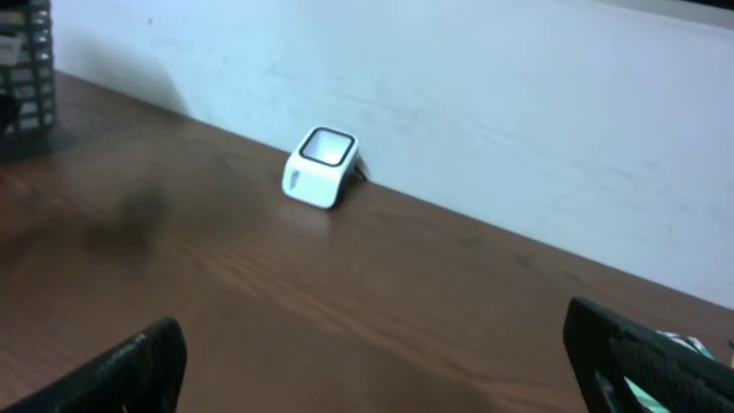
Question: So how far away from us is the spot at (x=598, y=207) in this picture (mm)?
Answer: Roughly 572 mm

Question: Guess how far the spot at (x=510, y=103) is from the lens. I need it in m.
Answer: Roughly 0.548 m

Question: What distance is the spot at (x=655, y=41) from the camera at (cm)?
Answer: Roughly 46.1 cm

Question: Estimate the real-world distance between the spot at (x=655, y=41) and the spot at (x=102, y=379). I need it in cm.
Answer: Roughly 61.8 cm

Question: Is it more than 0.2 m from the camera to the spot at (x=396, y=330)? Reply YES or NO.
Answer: YES

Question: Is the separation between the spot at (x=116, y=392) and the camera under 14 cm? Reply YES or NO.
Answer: YES

